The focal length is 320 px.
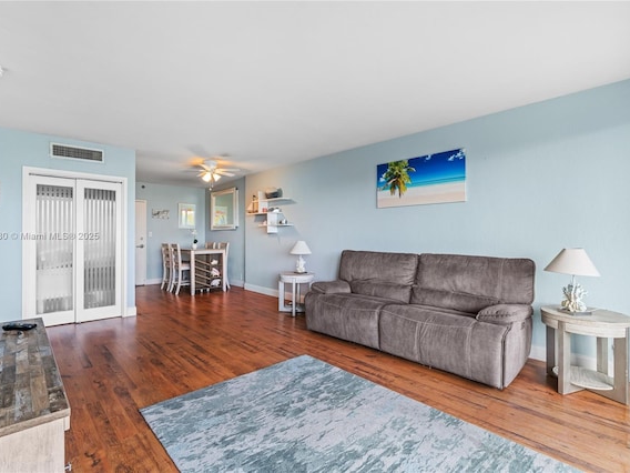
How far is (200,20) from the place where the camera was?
73.0 inches

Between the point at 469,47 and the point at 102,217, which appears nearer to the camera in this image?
the point at 469,47

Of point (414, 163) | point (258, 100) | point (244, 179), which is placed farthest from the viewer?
point (244, 179)

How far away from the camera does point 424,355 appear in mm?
2898

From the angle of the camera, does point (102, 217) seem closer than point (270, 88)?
No

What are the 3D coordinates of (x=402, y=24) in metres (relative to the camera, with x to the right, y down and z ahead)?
(0.51, -1.25, 1.91)

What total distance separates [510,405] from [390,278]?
1.84m

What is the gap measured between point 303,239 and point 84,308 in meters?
3.34

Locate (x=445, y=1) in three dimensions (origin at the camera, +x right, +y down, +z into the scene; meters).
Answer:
(0.69, -1.25, 1.72)

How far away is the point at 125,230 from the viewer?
15.2 feet

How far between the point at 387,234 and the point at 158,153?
11.8 feet

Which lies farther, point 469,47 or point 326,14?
point 469,47

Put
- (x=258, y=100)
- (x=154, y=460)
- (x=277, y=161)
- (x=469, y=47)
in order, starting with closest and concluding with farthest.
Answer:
(x=154, y=460) → (x=469, y=47) → (x=258, y=100) → (x=277, y=161)

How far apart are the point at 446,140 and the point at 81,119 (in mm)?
4017

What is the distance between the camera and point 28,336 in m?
1.96

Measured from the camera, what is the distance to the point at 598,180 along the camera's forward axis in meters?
2.76

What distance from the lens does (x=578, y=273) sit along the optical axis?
7.93 feet

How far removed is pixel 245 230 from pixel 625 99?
5944 mm

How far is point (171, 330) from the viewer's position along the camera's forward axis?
3.96 meters

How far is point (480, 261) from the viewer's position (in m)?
3.27

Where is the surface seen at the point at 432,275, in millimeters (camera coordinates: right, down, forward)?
(1290, 435, 3567)

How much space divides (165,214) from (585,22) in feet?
26.3

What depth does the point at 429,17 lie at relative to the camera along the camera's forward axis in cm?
184
